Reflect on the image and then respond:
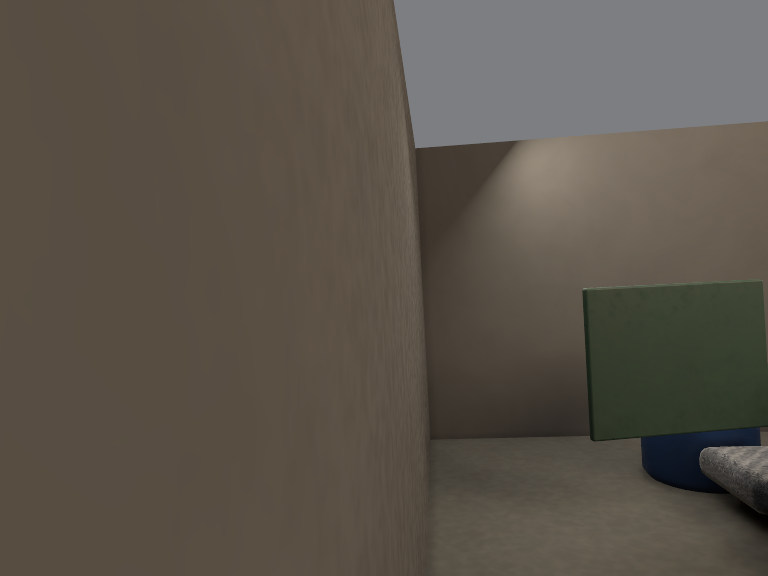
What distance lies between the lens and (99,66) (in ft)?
0.45

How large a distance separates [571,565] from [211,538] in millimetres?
1883

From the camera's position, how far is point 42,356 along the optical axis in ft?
0.37

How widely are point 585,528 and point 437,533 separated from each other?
553 millimetres

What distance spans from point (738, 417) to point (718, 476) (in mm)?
265

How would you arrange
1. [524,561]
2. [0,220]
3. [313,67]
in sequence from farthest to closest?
[524,561] → [313,67] → [0,220]

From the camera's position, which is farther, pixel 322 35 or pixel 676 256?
pixel 676 256

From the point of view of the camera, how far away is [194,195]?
18.8 cm

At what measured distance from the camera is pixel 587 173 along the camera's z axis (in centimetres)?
320.0

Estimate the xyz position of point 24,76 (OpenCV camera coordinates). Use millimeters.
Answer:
(-75, -44, 111)

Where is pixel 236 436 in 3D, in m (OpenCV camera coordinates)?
(-0.059, 0.060, 0.214)

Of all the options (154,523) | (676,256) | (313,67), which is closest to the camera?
(154,523)

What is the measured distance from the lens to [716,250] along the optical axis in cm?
312.8

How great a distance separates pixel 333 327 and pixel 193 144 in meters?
0.25

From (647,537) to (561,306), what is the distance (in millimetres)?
1527

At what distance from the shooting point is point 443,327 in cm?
328.1

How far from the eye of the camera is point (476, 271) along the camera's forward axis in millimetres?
3263

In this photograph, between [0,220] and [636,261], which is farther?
[636,261]

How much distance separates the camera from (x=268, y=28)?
28.8cm

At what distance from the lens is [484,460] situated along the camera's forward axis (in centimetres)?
284.1

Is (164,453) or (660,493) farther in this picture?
(660,493)

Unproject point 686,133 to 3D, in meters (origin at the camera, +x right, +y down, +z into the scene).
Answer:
(1.782, -0.910, 3.146)
